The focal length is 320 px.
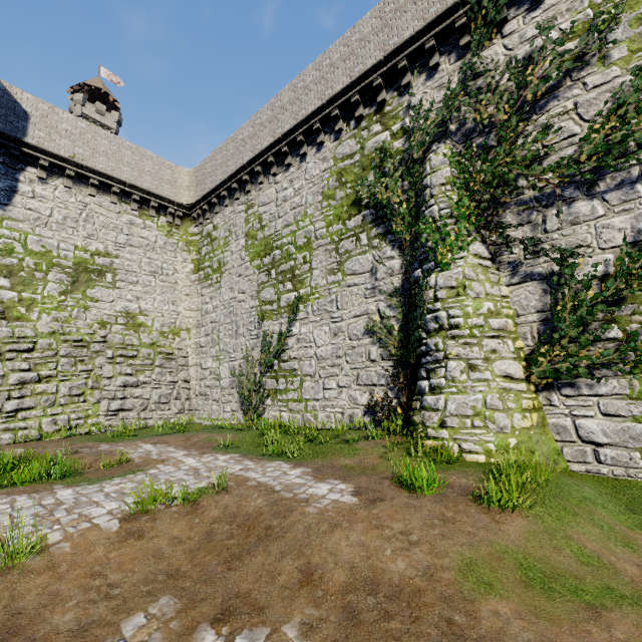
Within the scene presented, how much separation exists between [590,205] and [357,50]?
1044cm

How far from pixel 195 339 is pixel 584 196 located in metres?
18.2

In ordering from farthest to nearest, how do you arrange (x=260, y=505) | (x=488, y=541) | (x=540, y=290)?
(x=540, y=290) > (x=260, y=505) > (x=488, y=541)

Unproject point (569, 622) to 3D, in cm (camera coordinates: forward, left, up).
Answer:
(335, -259, -315)

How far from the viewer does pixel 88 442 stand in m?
11.6

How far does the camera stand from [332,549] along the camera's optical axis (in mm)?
4363

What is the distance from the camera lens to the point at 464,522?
4.76 m

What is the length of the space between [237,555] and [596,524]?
559 cm

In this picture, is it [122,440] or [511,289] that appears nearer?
[511,289]

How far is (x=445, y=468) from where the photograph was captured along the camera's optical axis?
7027mm

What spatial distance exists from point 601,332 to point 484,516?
5200 mm

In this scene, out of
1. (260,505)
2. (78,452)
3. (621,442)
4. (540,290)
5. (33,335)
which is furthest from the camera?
(33,335)

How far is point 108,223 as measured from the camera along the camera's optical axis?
17.1m

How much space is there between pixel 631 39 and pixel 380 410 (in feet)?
37.3

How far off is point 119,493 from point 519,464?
786 cm

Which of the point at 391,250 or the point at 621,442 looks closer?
the point at 621,442

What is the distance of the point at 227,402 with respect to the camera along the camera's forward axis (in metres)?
16.3

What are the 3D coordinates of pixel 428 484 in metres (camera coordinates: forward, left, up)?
(5.96, -2.00, -3.03)

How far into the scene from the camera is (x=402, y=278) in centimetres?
1074

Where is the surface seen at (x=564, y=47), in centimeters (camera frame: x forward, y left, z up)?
(848, -642, 722)

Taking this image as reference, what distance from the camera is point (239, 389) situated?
50.8 ft

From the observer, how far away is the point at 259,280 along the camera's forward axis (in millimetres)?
15695

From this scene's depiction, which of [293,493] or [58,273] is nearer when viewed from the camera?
[293,493]
